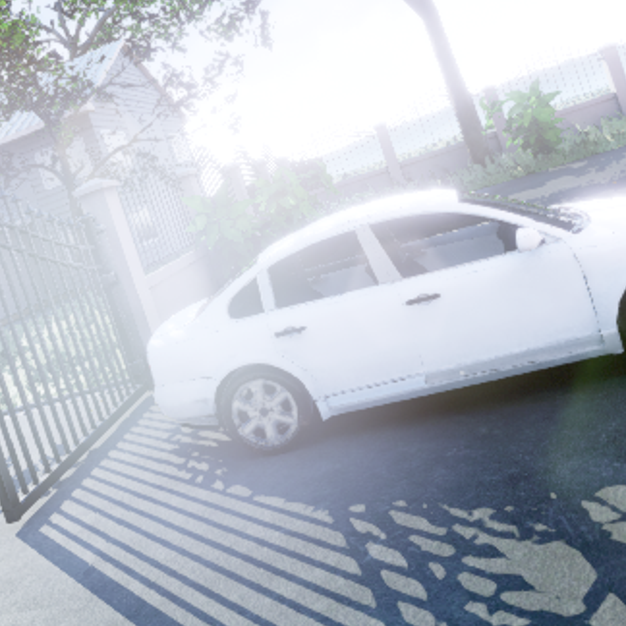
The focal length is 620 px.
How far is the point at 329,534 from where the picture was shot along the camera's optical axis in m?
3.61

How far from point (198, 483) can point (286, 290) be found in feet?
5.89

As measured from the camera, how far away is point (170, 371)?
4712mm

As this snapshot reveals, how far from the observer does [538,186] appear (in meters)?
13.7

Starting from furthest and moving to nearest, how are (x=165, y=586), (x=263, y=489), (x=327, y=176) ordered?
(x=327, y=176), (x=263, y=489), (x=165, y=586)

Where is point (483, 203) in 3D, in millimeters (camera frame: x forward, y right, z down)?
(5504, 1446, -986)

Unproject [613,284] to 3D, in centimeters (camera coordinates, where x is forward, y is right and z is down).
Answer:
(412, 181, -22)

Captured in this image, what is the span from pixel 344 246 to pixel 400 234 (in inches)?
57.9

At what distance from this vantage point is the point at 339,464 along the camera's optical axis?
170 inches

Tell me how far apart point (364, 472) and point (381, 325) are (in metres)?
0.93

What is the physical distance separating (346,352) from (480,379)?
87cm

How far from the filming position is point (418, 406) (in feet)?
15.8

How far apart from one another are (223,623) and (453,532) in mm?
1176

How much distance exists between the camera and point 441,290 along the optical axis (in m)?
4.26

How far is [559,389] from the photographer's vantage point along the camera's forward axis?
4.46m

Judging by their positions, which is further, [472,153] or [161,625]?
[472,153]

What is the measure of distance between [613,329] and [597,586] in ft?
6.16

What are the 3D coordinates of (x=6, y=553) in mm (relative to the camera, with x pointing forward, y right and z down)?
(4456, -2179, 1662)

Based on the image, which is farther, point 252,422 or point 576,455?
point 252,422

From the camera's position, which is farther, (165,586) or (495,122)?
(495,122)

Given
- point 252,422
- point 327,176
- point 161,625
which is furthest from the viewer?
point 327,176

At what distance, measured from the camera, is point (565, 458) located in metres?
3.67

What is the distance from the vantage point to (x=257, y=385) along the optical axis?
4.59 m
